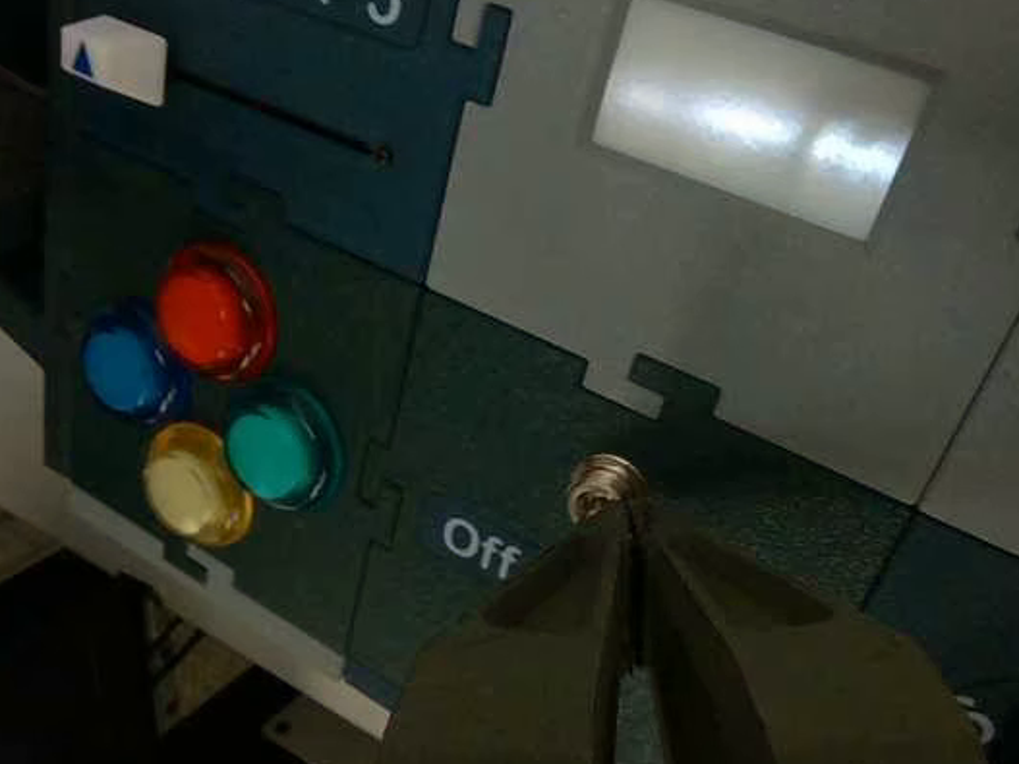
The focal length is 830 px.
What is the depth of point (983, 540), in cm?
13.2
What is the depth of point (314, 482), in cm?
18.2
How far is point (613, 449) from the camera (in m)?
0.15
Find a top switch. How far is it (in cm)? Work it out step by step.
Position in the image: (111, 49)
Edge pixels: (104, 88), (128, 24)
Apparent span = sqrt((128 - 104)**2 + (88 - 24)**2) = 68 px
Actual span ~ 1.4 cm
Depth = focal length * actual span / apparent span = 830 * 1.4 / 68 = 17.1 cm
